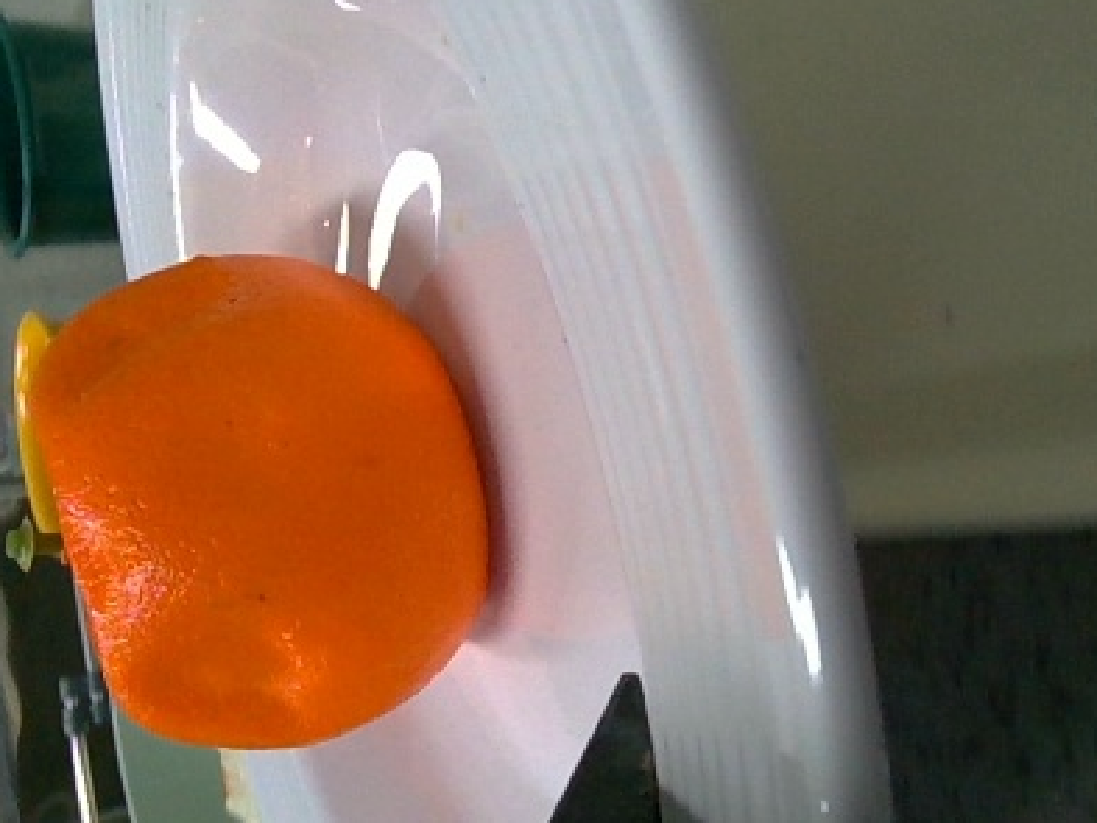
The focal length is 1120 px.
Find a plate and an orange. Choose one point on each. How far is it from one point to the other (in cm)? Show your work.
Plate: pixel (397, 48), depth ≈ 15.4 cm
Orange: pixel (249, 425), depth ≈ 14.8 cm
Difference in the image plane ≈ 5.6 cm
Depth difference = 15.4 − 14.8 = 0.6 cm
Distance = √(difference in the image plane² + depth difference²) = √(5.6² + 0.6²) = 5.6 cm
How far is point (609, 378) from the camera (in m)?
0.071
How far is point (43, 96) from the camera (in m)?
0.336
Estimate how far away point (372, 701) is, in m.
0.156
